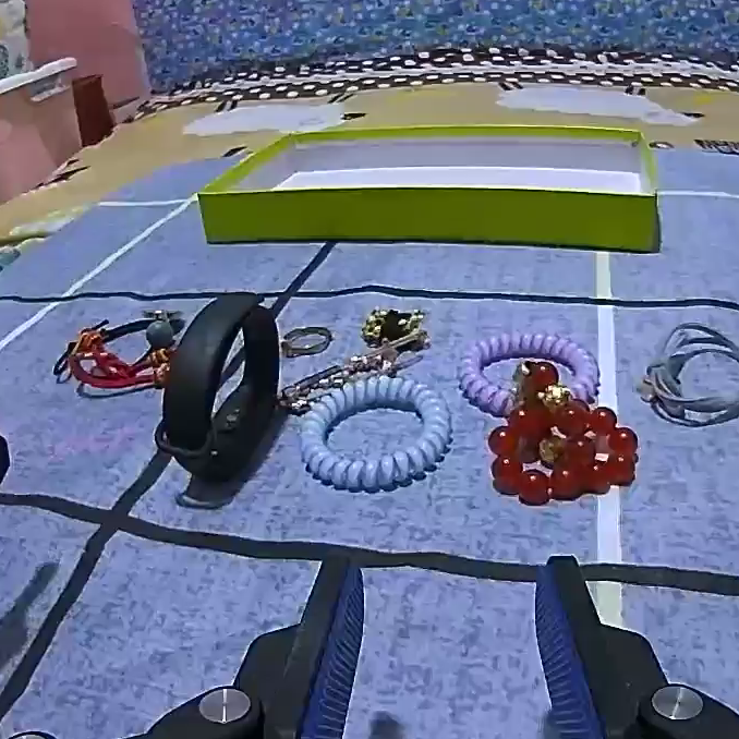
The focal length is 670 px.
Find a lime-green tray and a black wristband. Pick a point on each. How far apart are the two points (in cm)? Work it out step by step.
Lime-green tray: pixel (240, 206), depth ≈ 38.9 cm
Black wristband: pixel (209, 441), depth ≈ 20.4 cm
Gap across the image ≈ 14.5 cm
Depth gap = 38.9 − 20.4 = 18.5 cm
Distance = √(gap across the image² + depth gap²) = √(14.5² + 18.5²) = 23.5 cm
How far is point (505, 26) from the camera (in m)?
1.35
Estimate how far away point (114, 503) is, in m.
0.21
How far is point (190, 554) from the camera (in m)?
0.19
